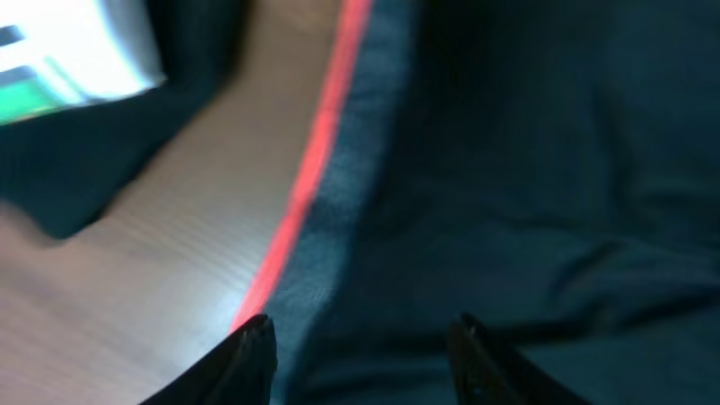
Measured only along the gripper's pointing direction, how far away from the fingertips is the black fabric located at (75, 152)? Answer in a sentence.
The remaining forward travel before the fingers are even with the black fabric located at (75, 152) is 11.9 cm.

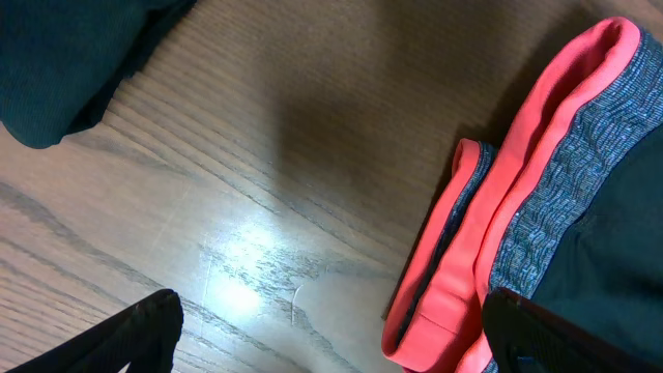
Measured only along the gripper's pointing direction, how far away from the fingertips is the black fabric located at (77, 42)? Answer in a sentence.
The remaining forward travel before the fingers are even with the black fabric located at (77, 42) is 8.4 cm.

